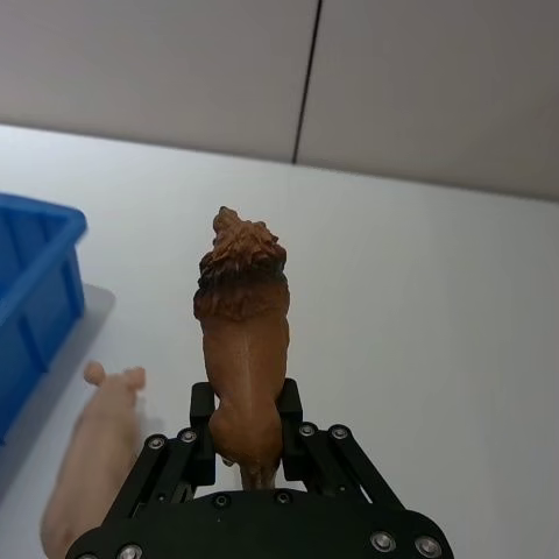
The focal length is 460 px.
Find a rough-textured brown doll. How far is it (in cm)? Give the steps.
Position in the image: (241, 299)
Edges: (203, 348), (287, 348)
Apparent size = 287 - 203 = 84 px
Real size ≈ 2.9 cm
Depth = focal length * real size / apparent size = 460 * 2.9 / 84 = 15.9 cm
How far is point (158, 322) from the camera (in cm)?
31.3
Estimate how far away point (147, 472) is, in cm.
13.2
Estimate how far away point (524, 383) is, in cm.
29.3
